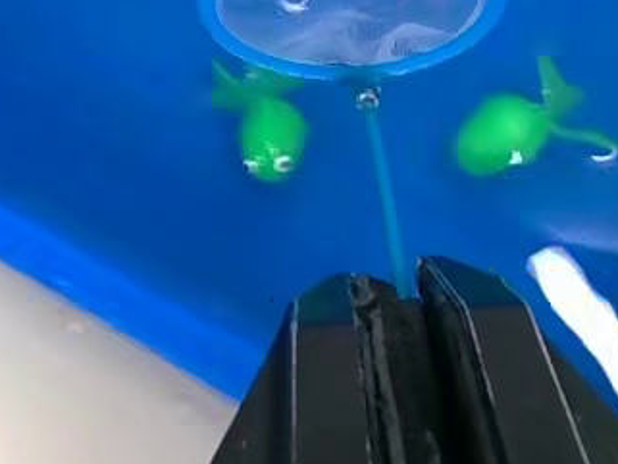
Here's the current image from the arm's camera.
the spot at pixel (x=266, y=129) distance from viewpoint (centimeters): 20
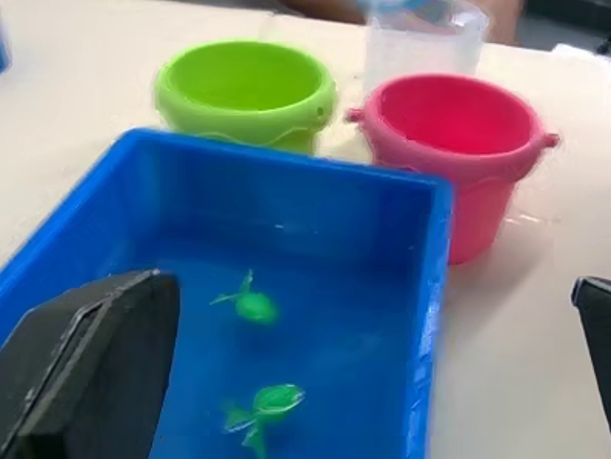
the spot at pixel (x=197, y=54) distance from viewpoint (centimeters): 45
